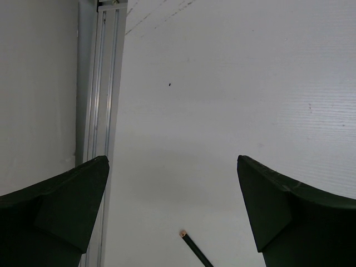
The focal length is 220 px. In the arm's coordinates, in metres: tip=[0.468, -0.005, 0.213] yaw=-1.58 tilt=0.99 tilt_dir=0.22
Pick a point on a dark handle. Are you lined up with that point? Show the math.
Dark handle: at (195, 251)
Spot straight below the gripper: (217, 153)
Error right in the image ≈ -0.040 m
Error up in the image ≈ -0.153 m
Image right, in the arm's axes = (cos(yaw), sin(yaw)) = (cos(-1.58), sin(-1.58)) = (-0.009, -1.000)
Image up, in the arm's axes = (-sin(yaw), cos(yaw)) = (1.000, -0.009)
Move = error right × image right + error up × image up = -0.040 × (-0.009, -1.000) + (-0.153) × (1.000, -0.009) = (-0.153, 0.041) m
Goal = tip + move = (0.468, -0.005) + (-0.153, 0.041) = (0.315, 0.036) m
Distance to move = √((-0.153)² + 0.041²) = 0.158 m
Lined up (within 0.02 m)? 0.158 ≥ 0.02, so no
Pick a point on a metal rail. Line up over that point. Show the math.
Metal rail: at (103, 83)
Spot straight below the gripper: (217, 153)
Error right in the image ≈ -0.220 m
Error up in the image ≈ 0.136 m
Image right, in the arm's axes = (cos(yaw), sin(yaw)) = (cos(-1.58), sin(-1.58)) = (-0.009, -1.000)
Image up, in the arm's axes = (-sin(yaw), cos(yaw)) = (1.000, -0.009)
Move = error right × image right + error up × image up = -0.220 × (-0.009, -1.000) + 0.136 × (1.000, -0.009) = (0.138, 0.219) m
Goal = tip + move = (0.468, -0.005) + (0.138, 0.219) = (0.606, 0.214) m
Distance to move = √(0.138² + 0.219²) = 0.259 m
Lined up already (within 0.02 m)? 0.259 ≥ 0.02, so no
